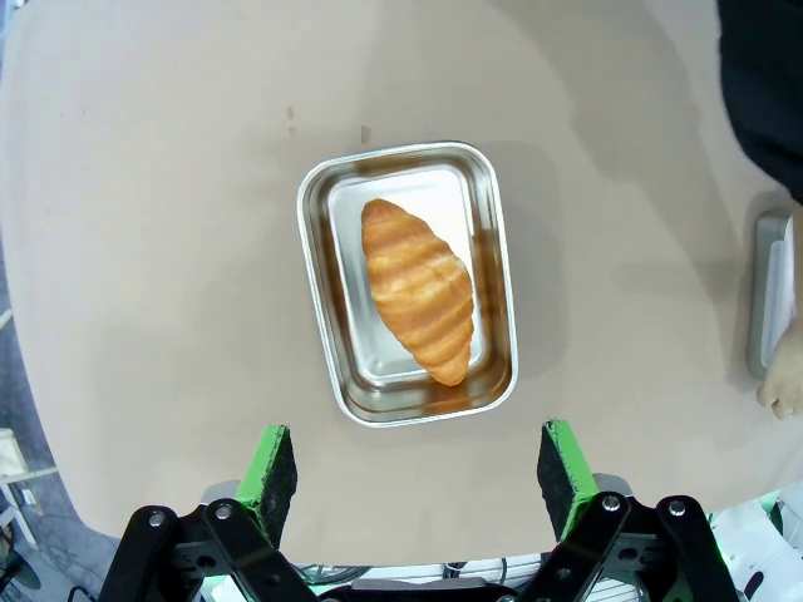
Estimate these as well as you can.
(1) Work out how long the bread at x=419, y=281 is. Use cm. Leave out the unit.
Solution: 12.0
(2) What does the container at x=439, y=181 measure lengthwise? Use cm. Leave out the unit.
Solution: 19.4
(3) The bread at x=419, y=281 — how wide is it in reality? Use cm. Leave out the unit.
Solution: 6.6
